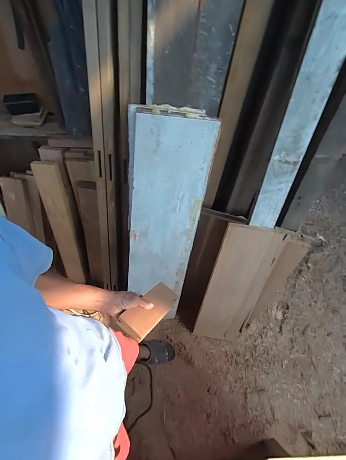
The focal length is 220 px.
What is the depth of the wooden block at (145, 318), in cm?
65.6
